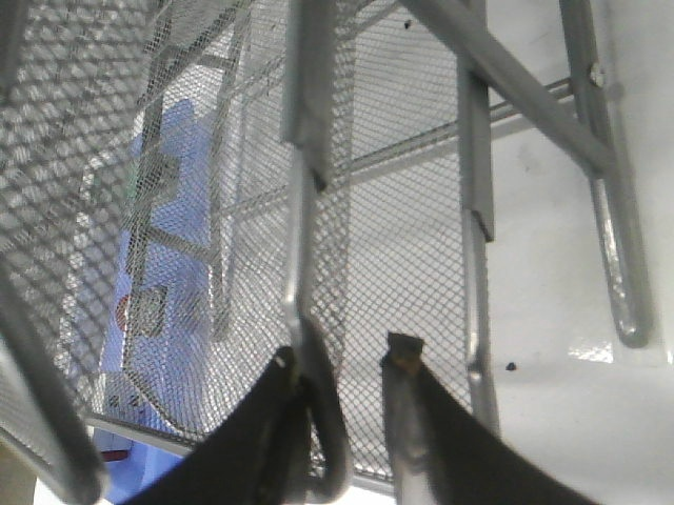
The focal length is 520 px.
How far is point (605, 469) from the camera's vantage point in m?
0.175

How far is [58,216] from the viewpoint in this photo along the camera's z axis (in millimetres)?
162

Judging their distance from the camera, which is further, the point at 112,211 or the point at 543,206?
the point at 543,206

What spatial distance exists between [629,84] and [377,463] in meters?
0.191

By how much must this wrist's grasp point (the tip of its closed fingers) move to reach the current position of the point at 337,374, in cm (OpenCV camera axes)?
(-0.2, -0.4, -0.8)

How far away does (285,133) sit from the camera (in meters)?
0.107

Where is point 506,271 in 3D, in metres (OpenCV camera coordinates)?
(0.072, 0.013, 0.218)

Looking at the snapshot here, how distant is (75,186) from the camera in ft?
0.555

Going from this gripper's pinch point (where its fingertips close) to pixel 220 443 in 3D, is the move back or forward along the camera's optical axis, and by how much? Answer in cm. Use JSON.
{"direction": "back", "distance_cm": 4.0}

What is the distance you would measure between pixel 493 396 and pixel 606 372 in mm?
67

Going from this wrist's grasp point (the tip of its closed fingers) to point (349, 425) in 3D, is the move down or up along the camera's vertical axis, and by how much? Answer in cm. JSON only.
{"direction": "down", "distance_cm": 6.3}

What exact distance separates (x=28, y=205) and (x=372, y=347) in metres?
0.167

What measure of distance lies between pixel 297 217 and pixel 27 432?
5.7 cm

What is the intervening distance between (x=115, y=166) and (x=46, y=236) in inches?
1.52

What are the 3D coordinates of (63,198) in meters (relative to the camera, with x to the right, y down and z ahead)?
(-0.085, -0.013, 0.165)

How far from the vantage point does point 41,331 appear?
15.9 centimetres

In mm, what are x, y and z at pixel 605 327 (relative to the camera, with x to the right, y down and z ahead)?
(95, 31, 184)

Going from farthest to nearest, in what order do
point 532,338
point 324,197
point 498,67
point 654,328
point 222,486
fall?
1. point 532,338
2. point 654,328
3. point 498,67
4. point 324,197
5. point 222,486

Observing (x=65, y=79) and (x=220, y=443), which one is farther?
(x=65, y=79)

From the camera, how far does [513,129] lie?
0.749ft

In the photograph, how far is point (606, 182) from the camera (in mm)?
177

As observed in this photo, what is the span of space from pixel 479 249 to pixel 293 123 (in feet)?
0.218

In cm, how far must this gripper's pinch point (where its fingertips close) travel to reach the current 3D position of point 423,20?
9.2

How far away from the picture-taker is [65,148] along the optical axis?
0.165 metres

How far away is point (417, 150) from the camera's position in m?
0.264

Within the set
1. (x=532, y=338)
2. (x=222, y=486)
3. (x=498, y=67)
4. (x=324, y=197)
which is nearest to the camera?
(x=222, y=486)

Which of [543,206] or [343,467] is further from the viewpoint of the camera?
[543,206]
